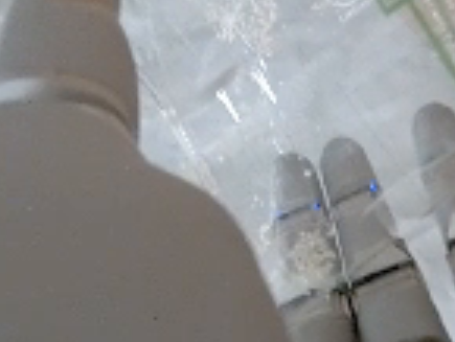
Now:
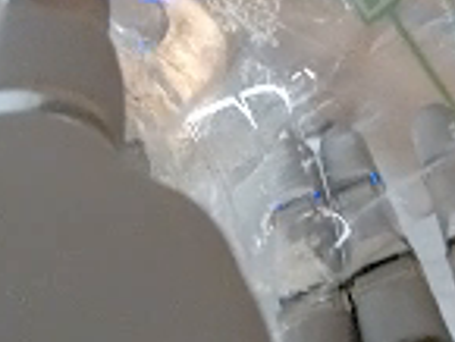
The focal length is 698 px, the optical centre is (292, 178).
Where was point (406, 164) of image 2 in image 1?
moved
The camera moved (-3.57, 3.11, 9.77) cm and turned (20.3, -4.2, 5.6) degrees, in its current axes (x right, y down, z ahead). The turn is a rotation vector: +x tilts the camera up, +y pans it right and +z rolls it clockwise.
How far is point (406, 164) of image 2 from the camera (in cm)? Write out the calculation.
Match in image 1: it moved, so can't triangulate
Estimated depth: about 12.7 cm
